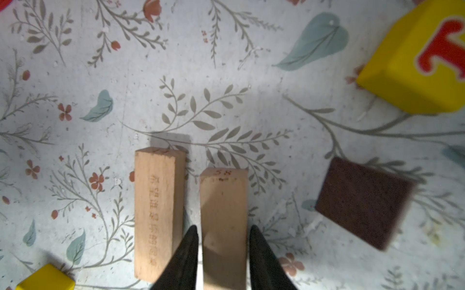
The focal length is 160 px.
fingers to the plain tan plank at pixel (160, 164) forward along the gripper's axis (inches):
0.4
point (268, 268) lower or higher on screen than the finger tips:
lower
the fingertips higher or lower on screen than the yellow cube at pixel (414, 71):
lower
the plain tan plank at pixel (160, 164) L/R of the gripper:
left
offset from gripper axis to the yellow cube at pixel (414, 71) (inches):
right 2.7 and up 3.2
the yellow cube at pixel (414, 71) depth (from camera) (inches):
2.3
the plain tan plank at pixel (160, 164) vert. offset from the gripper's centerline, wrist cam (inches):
up 1.5
